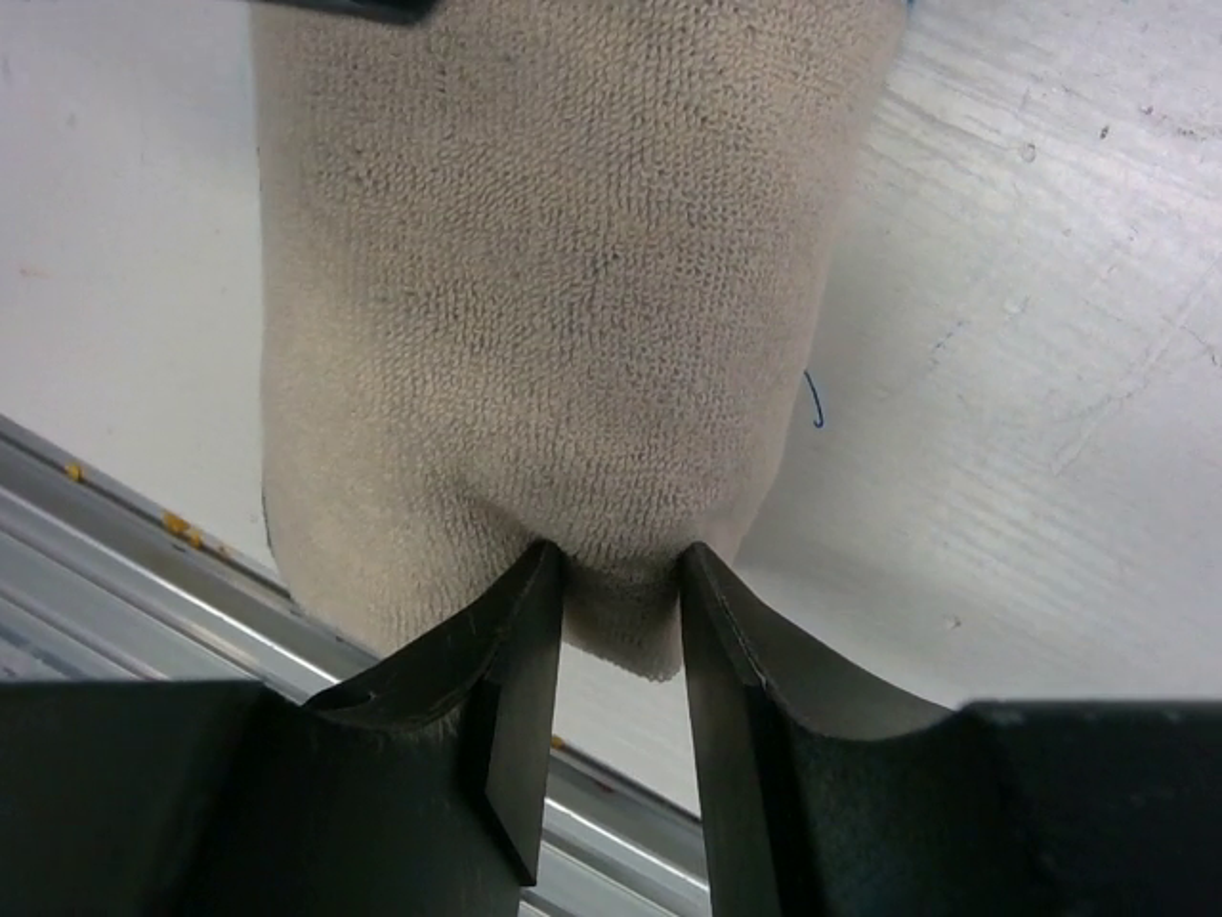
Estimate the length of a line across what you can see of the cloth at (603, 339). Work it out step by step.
Real size: about 9.9 cm
Opposite edges: (266, 339), (810, 339)
Size in pixels = 810 - 266 = 544 px
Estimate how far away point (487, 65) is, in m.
0.11
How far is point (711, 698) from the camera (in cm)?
10.2
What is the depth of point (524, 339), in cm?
12.5
